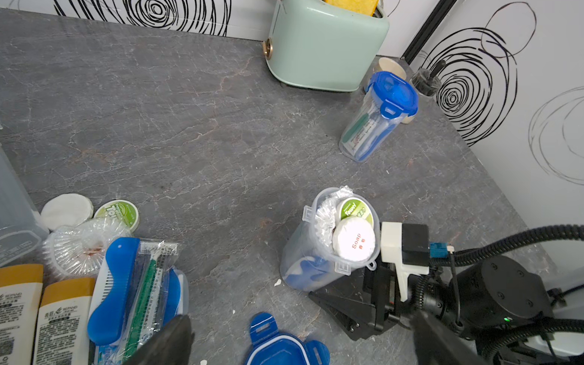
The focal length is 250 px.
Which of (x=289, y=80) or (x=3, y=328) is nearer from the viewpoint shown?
(x=3, y=328)

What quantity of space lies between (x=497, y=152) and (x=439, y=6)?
17.33 inches

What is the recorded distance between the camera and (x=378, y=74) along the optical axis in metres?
0.412

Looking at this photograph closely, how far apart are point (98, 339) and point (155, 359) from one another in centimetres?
23.7

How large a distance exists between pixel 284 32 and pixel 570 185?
2.309 ft

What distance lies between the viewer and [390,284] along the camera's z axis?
28.4cm

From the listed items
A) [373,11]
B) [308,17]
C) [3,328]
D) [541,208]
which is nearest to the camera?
[3,328]

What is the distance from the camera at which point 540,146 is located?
1.925ft

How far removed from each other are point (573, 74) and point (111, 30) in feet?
3.128

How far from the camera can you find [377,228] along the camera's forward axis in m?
0.251

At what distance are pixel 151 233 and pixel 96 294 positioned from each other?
8.1 centimetres

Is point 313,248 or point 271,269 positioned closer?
point 313,248

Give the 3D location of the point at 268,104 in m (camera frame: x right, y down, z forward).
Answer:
(-0.046, -0.148, 0.511)

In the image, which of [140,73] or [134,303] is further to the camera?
[140,73]

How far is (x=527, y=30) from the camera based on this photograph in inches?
23.13

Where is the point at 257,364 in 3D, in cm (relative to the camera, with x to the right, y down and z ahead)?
(-3.9, 19.1, 28.4)

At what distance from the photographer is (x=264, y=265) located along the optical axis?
0.345 meters

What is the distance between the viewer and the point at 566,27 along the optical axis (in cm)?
53.0

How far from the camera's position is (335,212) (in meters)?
0.243

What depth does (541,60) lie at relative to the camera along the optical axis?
1.874 feet

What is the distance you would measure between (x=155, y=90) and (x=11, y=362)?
361mm

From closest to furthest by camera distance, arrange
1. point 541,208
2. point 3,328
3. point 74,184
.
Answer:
point 3,328 → point 74,184 → point 541,208

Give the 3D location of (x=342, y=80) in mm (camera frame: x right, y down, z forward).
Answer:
(114, -214, 562)
